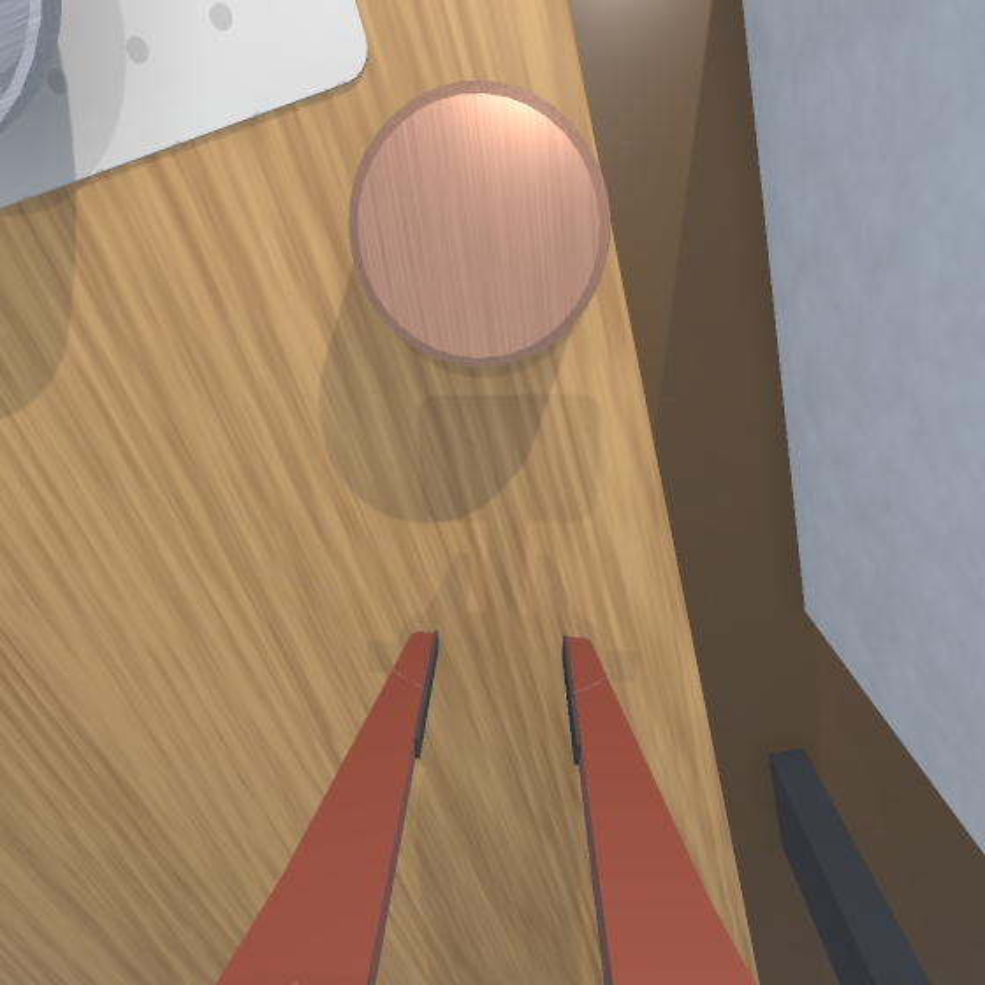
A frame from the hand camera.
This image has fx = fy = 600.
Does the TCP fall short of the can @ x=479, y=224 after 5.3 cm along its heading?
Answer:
yes
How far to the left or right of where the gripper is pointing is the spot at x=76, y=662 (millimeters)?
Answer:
225 left
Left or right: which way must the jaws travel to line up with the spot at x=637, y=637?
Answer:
right
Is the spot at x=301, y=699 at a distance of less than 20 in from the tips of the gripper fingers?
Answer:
yes
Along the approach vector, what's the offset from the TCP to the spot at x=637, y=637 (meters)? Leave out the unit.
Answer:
0.134
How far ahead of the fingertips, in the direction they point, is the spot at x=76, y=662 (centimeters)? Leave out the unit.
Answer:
13.8
